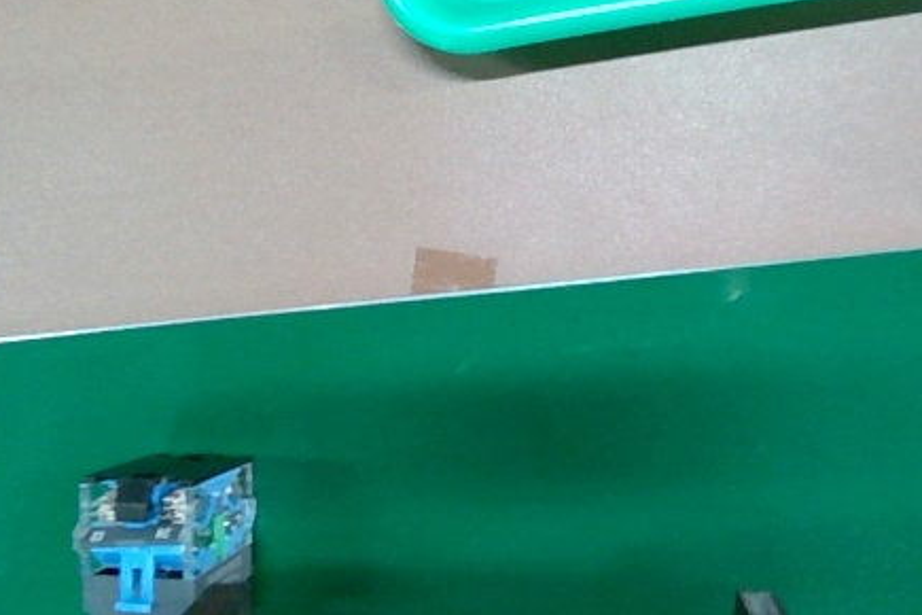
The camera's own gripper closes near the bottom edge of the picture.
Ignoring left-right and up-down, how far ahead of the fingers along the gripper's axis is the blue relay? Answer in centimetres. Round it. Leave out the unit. 3
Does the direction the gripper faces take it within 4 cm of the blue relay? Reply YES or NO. NO.
